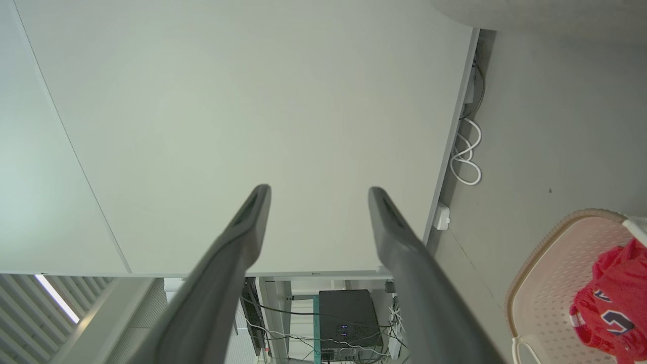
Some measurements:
more remote of the spot at pixel (x=157, y=166) and the spot at pixel (x=550, y=274)	the spot at pixel (x=157, y=166)
the spot at pixel (x=197, y=299) z-depth	0.060 m
estimated 3D distance, the spot at pixel (x=445, y=96) to the spot at pixel (x=479, y=209)	0.351 m
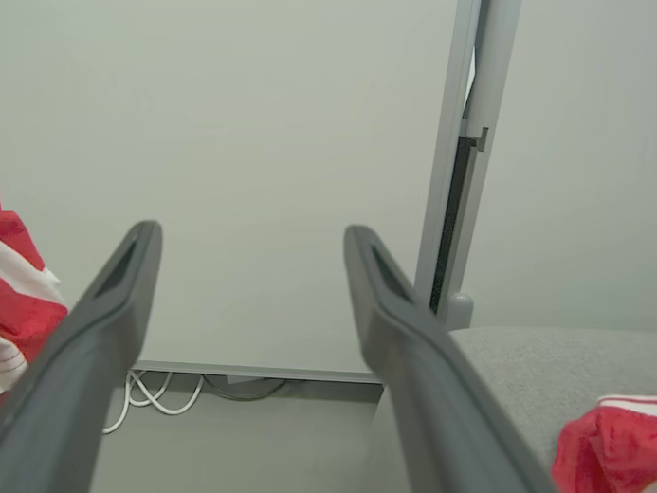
more remote of the spot at pixel (x=440, y=286) and the spot at pixel (x=173, y=166)	the spot at pixel (x=440, y=286)
the spot at pixel (x=124, y=62) z-depth	0.578 m
estimated 3D distance, the spot at pixel (x=440, y=286) to the spot at pixel (x=583, y=145)	0.285 m
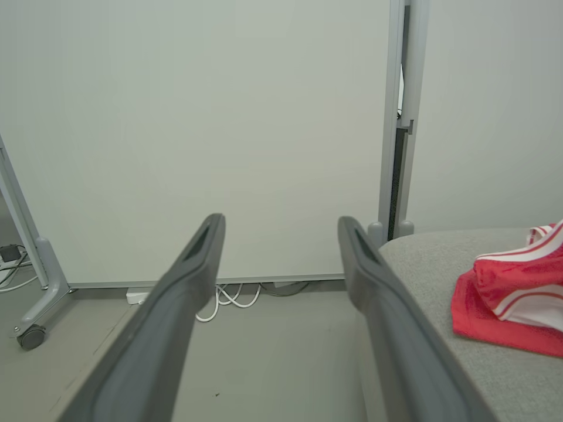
more remote of the spot at pixel (x=381, y=77) and the spot at pixel (x=550, y=404)	the spot at pixel (x=381, y=77)
the spot at pixel (x=129, y=99) z-depth	0.656 m
estimated 3D distance, the spot at pixel (x=525, y=88) to the spot at pixel (x=311, y=81)	0.474 m
